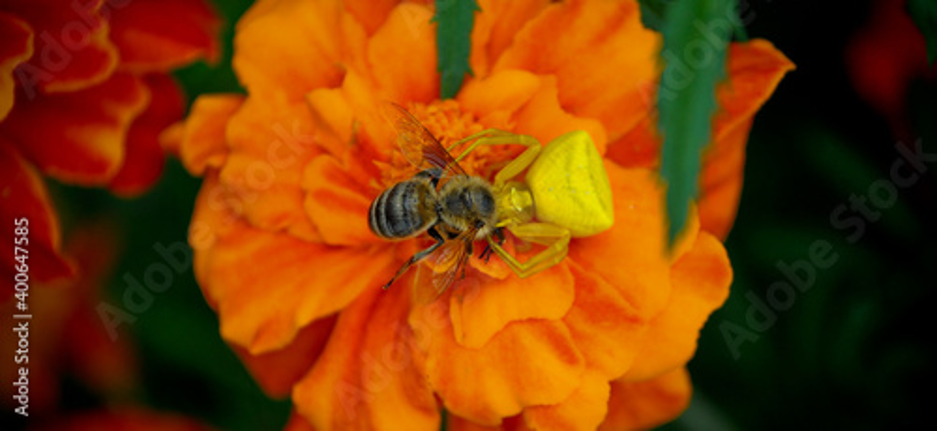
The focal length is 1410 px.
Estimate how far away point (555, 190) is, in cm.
12.5
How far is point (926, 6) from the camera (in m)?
0.127
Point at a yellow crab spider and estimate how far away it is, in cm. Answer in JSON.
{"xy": [548, 193], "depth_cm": 12.5}
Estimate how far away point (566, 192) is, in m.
0.124
